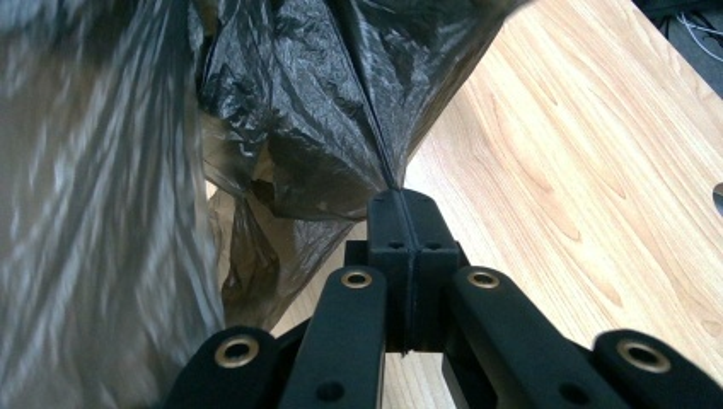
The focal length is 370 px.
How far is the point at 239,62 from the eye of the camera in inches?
4.66

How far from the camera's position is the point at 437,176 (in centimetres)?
27.7

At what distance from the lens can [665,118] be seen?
0.35 m

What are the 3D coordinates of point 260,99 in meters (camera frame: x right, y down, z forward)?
(-0.032, -0.034, 0.119)

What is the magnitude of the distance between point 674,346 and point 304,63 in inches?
11.83

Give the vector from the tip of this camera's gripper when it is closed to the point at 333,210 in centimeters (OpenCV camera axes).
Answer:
(-2.0, -0.4, 4.1)

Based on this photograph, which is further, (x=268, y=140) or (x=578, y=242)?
(x=578, y=242)

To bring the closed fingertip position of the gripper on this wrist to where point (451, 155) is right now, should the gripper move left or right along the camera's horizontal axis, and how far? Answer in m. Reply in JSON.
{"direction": "right", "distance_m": 0.061}

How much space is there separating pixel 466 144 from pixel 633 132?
0.17 metres

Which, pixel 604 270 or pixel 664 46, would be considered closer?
pixel 604 270

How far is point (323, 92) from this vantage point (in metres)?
0.12

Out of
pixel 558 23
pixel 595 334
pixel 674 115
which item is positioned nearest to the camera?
pixel 595 334

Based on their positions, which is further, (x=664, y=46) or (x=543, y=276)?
(x=664, y=46)

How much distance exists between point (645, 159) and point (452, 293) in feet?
1.12

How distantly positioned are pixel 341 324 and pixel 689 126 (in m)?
0.43

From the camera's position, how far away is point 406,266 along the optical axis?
0.263 ft

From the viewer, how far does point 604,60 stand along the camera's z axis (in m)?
0.37

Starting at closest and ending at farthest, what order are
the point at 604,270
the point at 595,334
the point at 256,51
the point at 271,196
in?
the point at 256,51 → the point at 271,196 → the point at 595,334 → the point at 604,270

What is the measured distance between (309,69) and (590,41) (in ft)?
1.25

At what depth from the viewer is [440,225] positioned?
0.09 meters

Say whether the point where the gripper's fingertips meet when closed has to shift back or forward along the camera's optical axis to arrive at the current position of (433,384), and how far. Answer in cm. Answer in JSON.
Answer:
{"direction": "forward", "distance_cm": 10.3}

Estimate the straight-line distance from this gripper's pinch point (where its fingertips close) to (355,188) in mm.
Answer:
26

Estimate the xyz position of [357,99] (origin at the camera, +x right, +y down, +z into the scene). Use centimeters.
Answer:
(-0.1, -3.4, 12.2)

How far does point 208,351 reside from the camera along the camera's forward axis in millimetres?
58

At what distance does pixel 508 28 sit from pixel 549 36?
4.5 cm

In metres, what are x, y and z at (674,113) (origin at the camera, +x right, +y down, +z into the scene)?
(0.300, -0.087, 0.352)

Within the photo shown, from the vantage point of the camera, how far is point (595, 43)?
0.38 m
